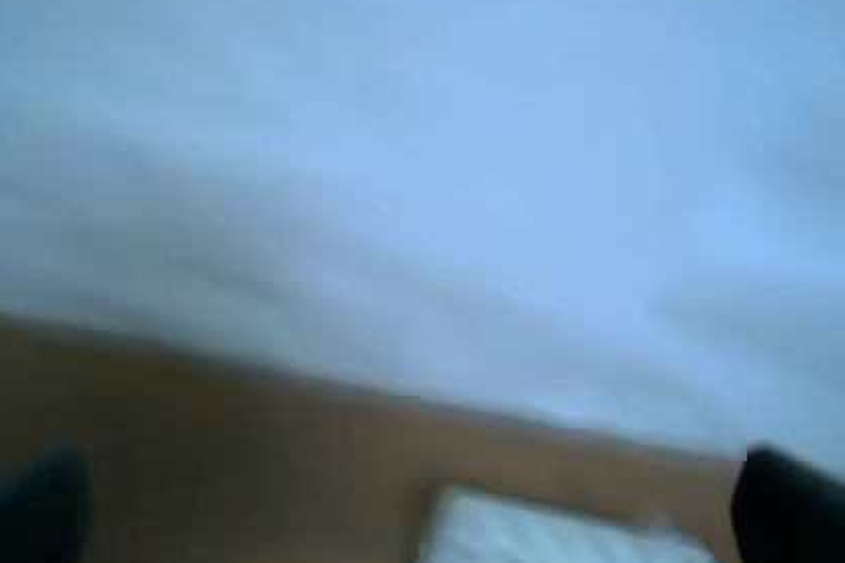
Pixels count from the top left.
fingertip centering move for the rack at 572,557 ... Right: 9 centimeters, down: 29 centimeters
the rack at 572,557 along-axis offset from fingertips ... 22 centimeters
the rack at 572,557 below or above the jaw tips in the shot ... Below
